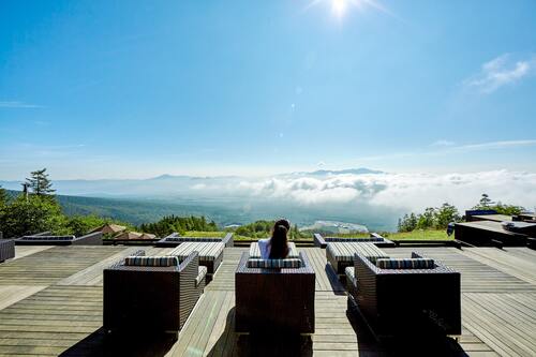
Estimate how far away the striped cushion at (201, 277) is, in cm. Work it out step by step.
Endpoints: (203, 265), (197, 286)
Actual size ≈ 34.1 cm
Size in the image = √((203 − 197)² + (286 − 265)²) = 22 px
Focal length ≈ 240 px
Distance = focal length × actual size ÷ size in the image = 240 × 34.1 ÷ 22 = 372.0 cm
